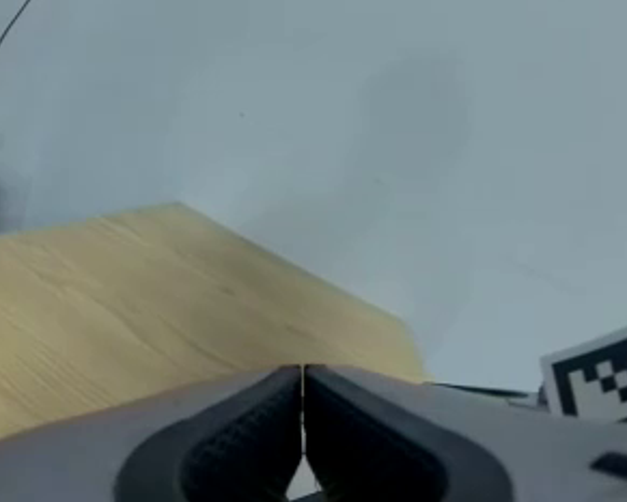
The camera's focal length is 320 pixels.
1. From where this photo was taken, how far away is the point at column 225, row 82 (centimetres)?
~63.3 cm.
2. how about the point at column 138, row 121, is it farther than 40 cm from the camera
Yep.
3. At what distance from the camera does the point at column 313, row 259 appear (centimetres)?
~72.0 cm.
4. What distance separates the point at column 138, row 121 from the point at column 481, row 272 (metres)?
~0.868 m.
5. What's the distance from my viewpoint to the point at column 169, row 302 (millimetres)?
~377 mm.
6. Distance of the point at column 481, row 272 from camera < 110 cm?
Yep.
